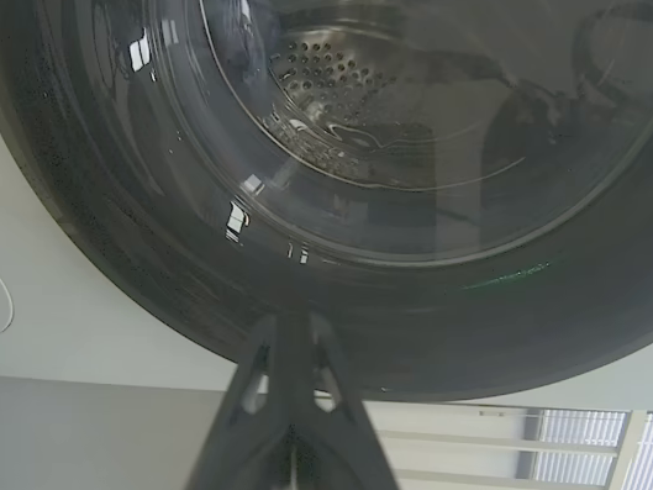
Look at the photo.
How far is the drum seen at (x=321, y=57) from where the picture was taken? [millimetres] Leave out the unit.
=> 389
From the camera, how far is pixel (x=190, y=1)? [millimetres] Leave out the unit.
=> 363
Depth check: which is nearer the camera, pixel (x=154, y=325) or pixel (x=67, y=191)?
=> pixel (x=67, y=191)
